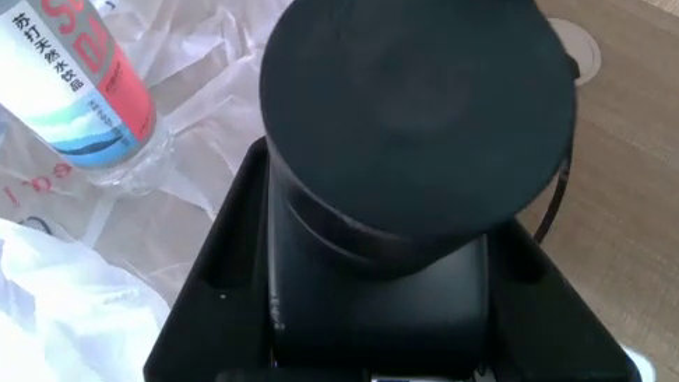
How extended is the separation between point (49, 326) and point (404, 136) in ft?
0.606

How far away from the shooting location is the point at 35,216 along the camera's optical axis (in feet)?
0.858

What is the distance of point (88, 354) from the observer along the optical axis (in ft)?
0.581

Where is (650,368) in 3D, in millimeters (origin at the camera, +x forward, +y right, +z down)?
(239, 154, 88)

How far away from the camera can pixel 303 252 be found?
7.4 centimetres

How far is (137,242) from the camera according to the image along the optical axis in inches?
10.20

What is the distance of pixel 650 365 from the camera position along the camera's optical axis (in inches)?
9.40

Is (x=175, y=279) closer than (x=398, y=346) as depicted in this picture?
No

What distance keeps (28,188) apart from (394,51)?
291mm

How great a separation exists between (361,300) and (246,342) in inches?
0.76

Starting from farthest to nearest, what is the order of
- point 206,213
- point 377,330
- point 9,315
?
point 206,213, point 9,315, point 377,330

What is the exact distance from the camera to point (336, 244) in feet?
0.205

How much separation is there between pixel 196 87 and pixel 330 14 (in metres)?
0.260

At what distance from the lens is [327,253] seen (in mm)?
70

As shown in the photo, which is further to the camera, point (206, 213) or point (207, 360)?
point (206, 213)

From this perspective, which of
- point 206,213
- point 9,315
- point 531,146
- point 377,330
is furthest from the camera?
point 206,213

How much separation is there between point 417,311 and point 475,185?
0.031 meters

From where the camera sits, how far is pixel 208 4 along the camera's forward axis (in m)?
0.299

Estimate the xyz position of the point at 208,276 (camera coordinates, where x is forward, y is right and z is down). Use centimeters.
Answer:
(8.2, -2.4, 1.6)

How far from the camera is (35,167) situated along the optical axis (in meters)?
0.268

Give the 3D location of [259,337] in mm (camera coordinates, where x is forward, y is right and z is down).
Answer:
(73, -13, 23)

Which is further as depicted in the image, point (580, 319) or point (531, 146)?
point (580, 319)

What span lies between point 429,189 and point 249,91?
10.07 inches
